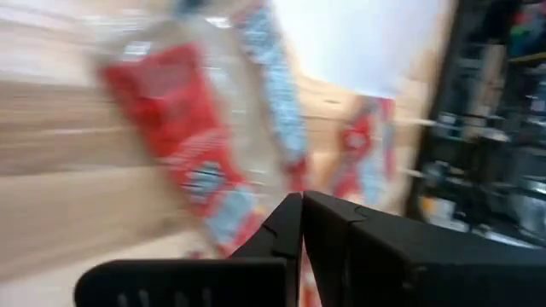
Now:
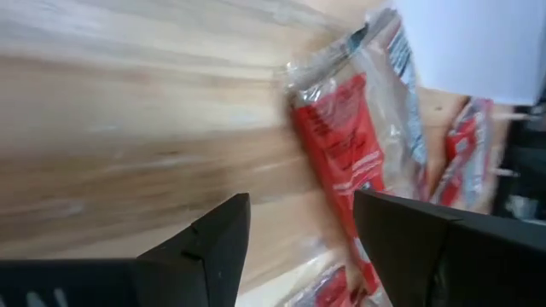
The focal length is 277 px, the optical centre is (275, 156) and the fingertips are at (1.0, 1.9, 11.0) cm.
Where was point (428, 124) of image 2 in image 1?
[316, 114]
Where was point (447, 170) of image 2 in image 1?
[340, 164]
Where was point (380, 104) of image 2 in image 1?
[228, 80]
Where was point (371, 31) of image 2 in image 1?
[220, 2]
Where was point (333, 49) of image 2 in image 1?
[157, 9]
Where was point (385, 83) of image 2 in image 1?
[233, 58]
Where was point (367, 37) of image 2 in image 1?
[212, 6]
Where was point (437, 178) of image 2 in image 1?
[327, 168]
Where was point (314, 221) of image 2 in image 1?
[158, 200]
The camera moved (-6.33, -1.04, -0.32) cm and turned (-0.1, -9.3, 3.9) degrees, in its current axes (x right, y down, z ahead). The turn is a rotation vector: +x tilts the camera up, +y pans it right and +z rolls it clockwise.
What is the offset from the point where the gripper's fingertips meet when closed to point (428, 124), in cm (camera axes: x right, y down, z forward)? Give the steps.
Match in image 1: (316, 114)
Lens distortion: small
With the camera's turn undone = (316, 114) rotated by (0.1, 9.3, -3.9) degrees = (360, 108)
Disparity in x = 360 − 428 = -68 px
Pixels from centre = 360 − 275 = 85 px
Depth = (focal length × move right − pixels from centre × move ahead) ÷ disparity = (277 × (-6.33) − 85 × (-0.32)) ÷ (-68) = (-1753.41 − (-27.2)) ÷ (-68) = -1726.21 ÷ (-68) = 25.4 cm
Right of the camera = (x − centre x) × depth ÷ focal length = (428 − 275) × 25.4 ÷ 277 = 14.0 cm
Down from the camera = (y − centre y) × depth ÷ focal length = (124 − 156) × 25.4 ÷ 277 = -2.9 cm
From the fingertips = (right, down, depth) − fingertips = (14.0, -2.9, 25.4) − (1.0, 1.9, 11.0) = (13.0, -4.8, 14.4) cm
Between the fingers? no
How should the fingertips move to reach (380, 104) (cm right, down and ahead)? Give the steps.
Match in image 1: (228, 80)
Lens distortion: small
With the camera's turn undone = (228, 80) rotated by (0.1, 9.3, -3.9) degrees = (268, 82)
Disparity in x = 268 − 380 = -112 px
Pixels from centre = 268 − 275 = -7 px
Depth = (focal length × move right − pixels from centre × move ahead) ÷ disparity = (277 × (-6.33) − (-7) × (-0.32)) ÷ (-112) = (-1753.41 − 2.24) ÷ (-112) = -1755.65 ÷ (-112) = 15.7 cm
Right of the camera = (x − centre x) × depth ÷ focal length = (380 − 275) × 15.7 ÷ 277 = 6.0 cm
Down from the camera = (y − centre y) × depth ÷ focal length = (104 − 156) × 15.7 ÷ 277 = -2.9 cm
From the fingertips = (right, down, depth) − fingertips = (6.0, -2.9, 15.7) − (1.0, 1.9, 11.0) = (5.0, -4.8, 4.7) cm
Between the fingers? no
